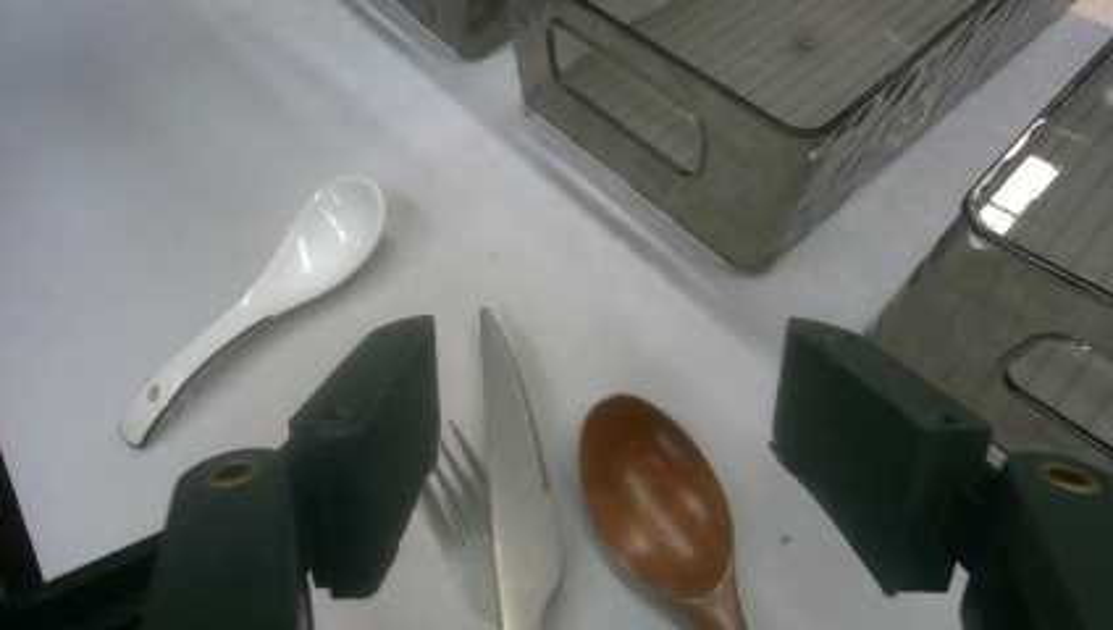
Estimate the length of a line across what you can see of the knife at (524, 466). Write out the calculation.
Actual size ≈ 1.8 cm
Edges: (490, 470), (545, 465)
Size in pixels = √((545 − 490)² + (470 − 465)²) = 55 px
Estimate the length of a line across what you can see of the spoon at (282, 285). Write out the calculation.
Actual size ≈ 13.4 cm
Edges: (126, 441), (377, 191)
Size in pixels = √((377 − 126)² + (441 − 191)²) = 354 px
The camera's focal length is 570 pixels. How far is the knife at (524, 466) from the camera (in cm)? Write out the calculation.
Distance from the camera = focal length × actual size ÷ size in pixels = 570 × 1.8 ÷ 55 = 18.7 cm
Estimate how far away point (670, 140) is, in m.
0.263
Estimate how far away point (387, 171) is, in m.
0.273
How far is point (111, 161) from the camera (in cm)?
29.1
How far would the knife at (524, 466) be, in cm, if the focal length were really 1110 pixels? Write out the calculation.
Distance from the camera = focal length × actual size ÷ size in pixels = 1110 × 1.8 ÷ 55 = 36.3 cm
